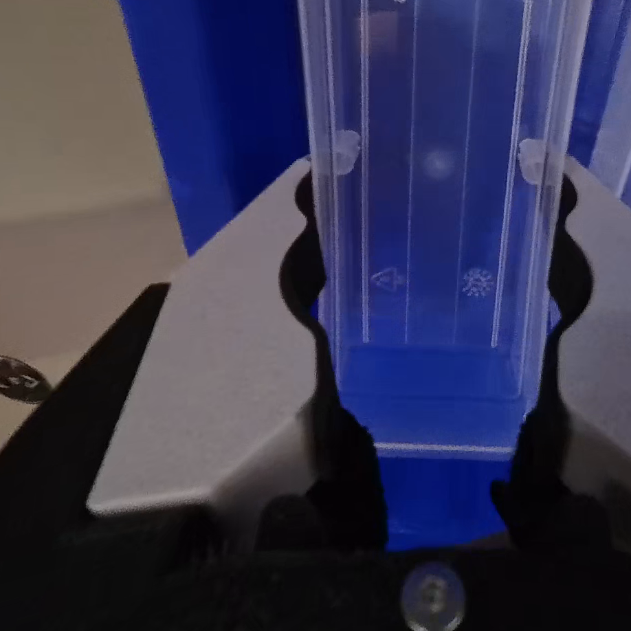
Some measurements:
depth at the spot at (119, 362): 88 millimetres.
depth at the spot at (37, 249): 248 millimetres.
depth at the spot at (540, 86): 124 millimetres.
depth at the spot at (520, 447): 154 millimetres.
depth at the spot at (47, 73): 188 millimetres.
depth at the spot at (201, 33): 115 millimetres.
est. distance the spot at (37, 249) to the spot at (520, 447): 199 millimetres.
distance camera to the spot at (528, 474): 149 millimetres.
